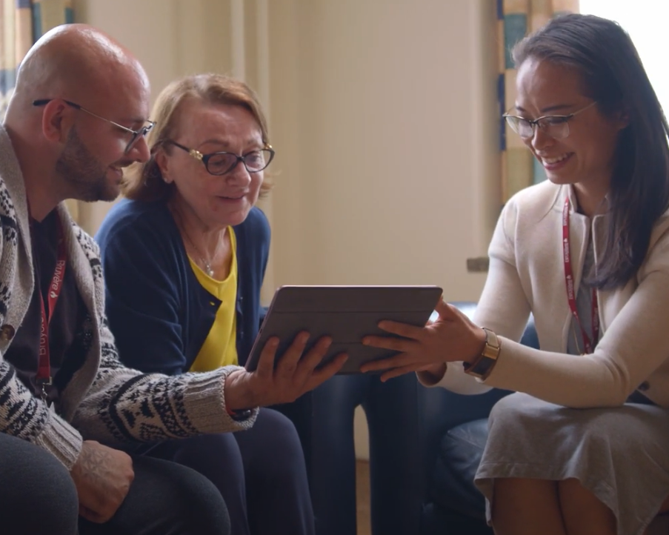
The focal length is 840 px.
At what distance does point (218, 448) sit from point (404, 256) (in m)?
1.98

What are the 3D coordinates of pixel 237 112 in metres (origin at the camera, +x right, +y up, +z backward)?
(-0.22, 0.35, -1.90)

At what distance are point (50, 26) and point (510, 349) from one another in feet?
6.49

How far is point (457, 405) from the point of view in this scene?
2110 mm

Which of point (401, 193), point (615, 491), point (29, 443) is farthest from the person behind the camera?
point (401, 193)

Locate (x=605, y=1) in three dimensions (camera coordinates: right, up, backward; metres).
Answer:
(1.00, 0.98, -3.08)

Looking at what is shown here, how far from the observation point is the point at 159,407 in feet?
4.96

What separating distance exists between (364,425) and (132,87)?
231 cm

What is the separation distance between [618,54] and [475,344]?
67 centimetres

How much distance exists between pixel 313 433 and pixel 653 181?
919mm

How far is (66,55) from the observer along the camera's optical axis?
4.84 feet

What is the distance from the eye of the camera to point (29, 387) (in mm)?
1441

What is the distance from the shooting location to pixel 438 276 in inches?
132

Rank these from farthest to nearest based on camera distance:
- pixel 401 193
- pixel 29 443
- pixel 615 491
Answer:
pixel 401 193
pixel 615 491
pixel 29 443

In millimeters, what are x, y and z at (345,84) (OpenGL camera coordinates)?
(47, 768, -3521)

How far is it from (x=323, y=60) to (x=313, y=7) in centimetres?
23

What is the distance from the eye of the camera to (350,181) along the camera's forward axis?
11.6 feet

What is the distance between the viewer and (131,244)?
173cm

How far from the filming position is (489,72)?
127 inches

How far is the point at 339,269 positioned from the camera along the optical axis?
3.57m

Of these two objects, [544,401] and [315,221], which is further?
[315,221]

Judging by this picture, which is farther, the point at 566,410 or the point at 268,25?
the point at 268,25

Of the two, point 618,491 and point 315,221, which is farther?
point 315,221
